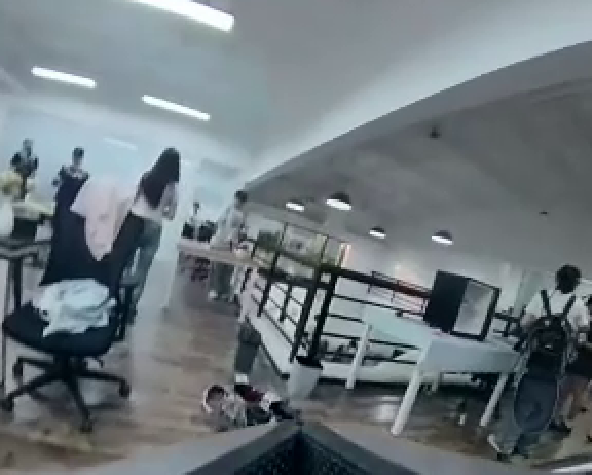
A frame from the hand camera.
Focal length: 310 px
distance camera to the spot at pixel (x=19, y=282): 1.2 m.
distance camera to the spot at pixel (x=319, y=157): 3.6 m.
distance camera to the spot at pixel (x=486, y=424): 2.3 m.
distance camera to the spot at pixel (x=245, y=367): 2.3 m.
